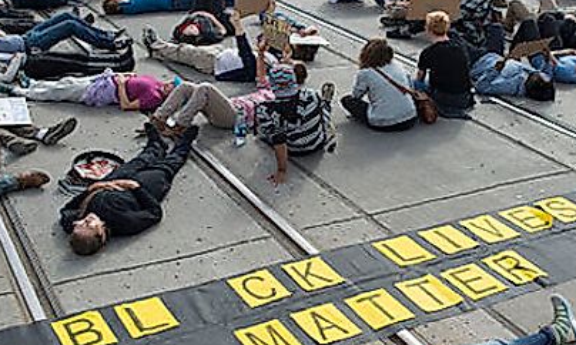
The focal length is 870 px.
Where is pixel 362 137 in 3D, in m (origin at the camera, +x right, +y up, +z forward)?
(0.74, 0.35, 8.66)

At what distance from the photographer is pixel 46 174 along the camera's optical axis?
7.56 meters

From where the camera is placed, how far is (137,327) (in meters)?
5.53

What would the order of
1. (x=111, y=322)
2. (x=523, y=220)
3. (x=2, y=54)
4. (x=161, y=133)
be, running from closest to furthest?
(x=111, y=322), (x=523, y=220), (x=161, y=133), (x=2, y=54)

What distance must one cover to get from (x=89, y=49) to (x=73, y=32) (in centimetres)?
41

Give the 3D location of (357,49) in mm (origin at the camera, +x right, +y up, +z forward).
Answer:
(922, 1648, 11657)

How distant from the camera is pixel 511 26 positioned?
38.3 feet

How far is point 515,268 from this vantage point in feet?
20.6

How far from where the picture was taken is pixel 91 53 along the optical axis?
10.4 meters

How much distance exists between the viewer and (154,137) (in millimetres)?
8115

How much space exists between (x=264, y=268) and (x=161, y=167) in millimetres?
1753

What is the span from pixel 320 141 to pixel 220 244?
6.42ft

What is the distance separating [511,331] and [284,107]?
312 cm

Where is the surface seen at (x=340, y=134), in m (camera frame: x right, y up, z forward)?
(0.52, 0.38, 8.74)

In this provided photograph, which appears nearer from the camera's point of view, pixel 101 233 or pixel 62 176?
pixel 101 233

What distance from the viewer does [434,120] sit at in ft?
29.4

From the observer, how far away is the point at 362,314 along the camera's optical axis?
5.72 meters

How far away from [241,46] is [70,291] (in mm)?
4658

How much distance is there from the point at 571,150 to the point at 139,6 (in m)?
7.35

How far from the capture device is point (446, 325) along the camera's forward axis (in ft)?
18.5

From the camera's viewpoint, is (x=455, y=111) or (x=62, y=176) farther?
(x=455, y=111)

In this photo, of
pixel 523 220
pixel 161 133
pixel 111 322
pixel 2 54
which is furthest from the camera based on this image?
pixel 2 54

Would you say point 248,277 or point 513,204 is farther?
point 513,204
